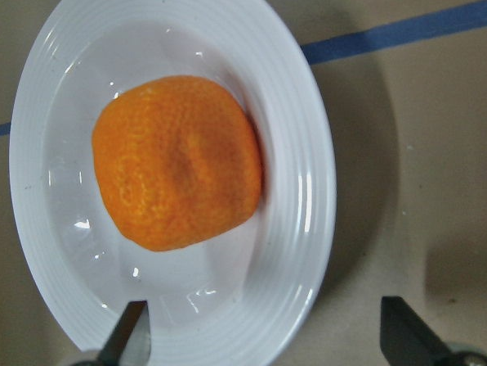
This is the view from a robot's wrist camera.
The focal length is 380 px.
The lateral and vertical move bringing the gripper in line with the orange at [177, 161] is 3 centimetres to the left and 6 centimetres up.
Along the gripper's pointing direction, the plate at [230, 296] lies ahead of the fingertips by 2 centimetres.
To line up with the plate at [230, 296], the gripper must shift left.
